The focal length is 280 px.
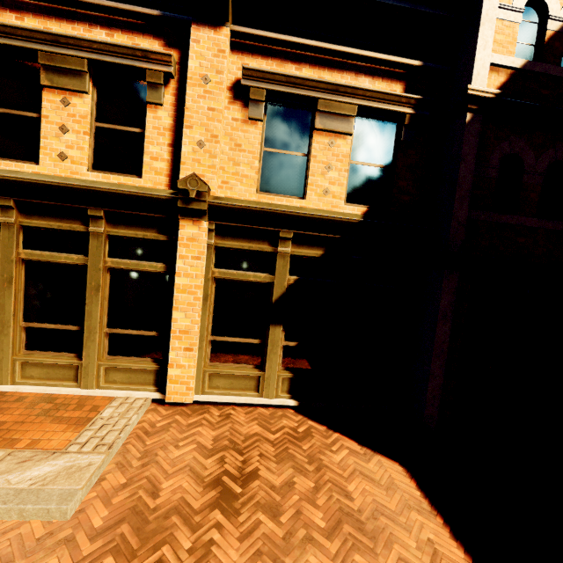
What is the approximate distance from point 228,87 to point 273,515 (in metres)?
6.90

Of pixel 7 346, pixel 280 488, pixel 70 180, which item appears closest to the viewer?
pixel 280 488

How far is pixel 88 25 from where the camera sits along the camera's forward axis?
508 cm

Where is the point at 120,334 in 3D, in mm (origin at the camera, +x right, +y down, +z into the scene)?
(-3212, 1059, 5602)

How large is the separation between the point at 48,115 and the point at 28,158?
0.88 metres

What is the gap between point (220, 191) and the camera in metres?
5.54

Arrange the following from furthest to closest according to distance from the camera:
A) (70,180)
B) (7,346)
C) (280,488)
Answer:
1. (7,346)
2. (70,180)
3. (280,488)

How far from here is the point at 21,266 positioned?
17.1 feet

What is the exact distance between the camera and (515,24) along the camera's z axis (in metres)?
5.18

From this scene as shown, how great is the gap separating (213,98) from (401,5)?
383 centimetres

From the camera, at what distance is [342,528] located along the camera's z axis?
3316 mm

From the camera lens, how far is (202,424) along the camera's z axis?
5.05 metres

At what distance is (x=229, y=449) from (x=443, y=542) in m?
2.98

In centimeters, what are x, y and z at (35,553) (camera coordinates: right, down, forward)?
(-237, 263, 271)

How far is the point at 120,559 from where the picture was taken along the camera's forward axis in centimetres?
274

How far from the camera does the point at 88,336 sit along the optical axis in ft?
17.5

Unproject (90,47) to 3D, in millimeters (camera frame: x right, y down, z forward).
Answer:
(-3356, -4112, 4938)

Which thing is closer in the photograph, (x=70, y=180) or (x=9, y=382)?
(x=70, y=180)

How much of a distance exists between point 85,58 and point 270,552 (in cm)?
781

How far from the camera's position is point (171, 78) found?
17.3 feet

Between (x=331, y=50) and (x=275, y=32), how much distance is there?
114cm

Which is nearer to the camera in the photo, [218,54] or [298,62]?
[218,54]

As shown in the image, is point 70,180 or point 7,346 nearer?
point 70,180
